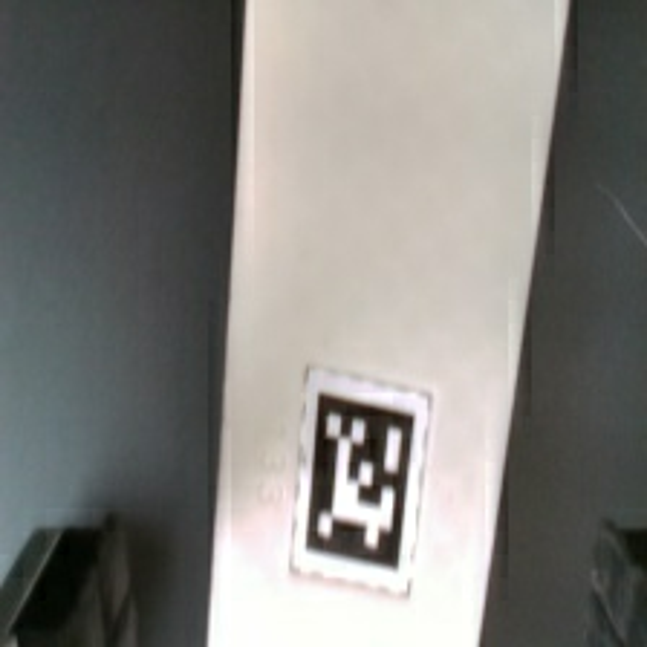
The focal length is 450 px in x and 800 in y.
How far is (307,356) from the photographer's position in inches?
3.61

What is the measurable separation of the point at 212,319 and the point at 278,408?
3.8cm

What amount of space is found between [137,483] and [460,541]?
87 mm

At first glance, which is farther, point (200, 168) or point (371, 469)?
point (200, 168)

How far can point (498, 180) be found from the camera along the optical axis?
8.8 centimetres

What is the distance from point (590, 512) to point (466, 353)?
0.220ft

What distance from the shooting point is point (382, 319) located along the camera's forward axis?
0.09 m

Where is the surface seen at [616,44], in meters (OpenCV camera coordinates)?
(0.074, -0.039, 0.116)

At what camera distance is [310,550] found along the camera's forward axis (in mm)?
97

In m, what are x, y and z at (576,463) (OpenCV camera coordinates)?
(0.070, 0.023, 0.130)

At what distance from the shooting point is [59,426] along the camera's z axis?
0.410 feet

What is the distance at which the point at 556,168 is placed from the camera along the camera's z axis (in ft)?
0.39

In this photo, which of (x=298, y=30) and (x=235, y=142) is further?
(x=235, y=142)

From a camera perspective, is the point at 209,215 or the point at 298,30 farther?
the point at 209,215

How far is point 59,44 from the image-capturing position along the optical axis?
0.11m

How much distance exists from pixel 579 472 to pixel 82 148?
0.14m

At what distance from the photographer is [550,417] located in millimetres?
128

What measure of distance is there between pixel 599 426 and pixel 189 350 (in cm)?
11.5

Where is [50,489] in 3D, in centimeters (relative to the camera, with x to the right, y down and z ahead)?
(-7.7, 2.7, 12.7)

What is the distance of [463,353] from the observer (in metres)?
0.09
